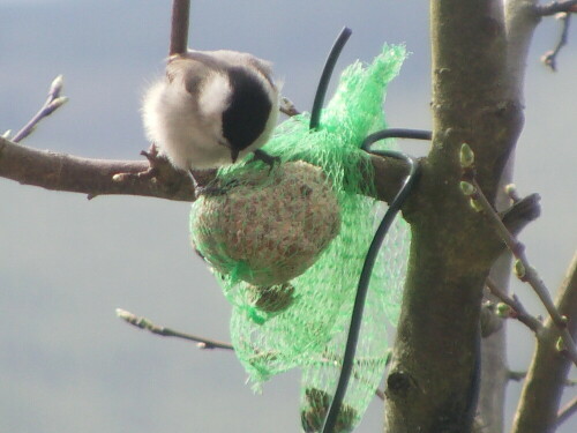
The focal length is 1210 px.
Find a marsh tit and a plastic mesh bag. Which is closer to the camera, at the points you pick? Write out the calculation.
Marsh tit: pixel (211, 109), depth ~ 53.5 cm
Plastic mesh bag: pixel (305, 244), depth ~ 42.4 cm
Depths: 42.4 < 53.5
Closer: plastic mesh bag
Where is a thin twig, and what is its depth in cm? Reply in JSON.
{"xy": [170, 331], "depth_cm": 54.1}
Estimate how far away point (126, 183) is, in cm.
45.8
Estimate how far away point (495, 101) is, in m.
0.437
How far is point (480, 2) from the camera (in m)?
0.441
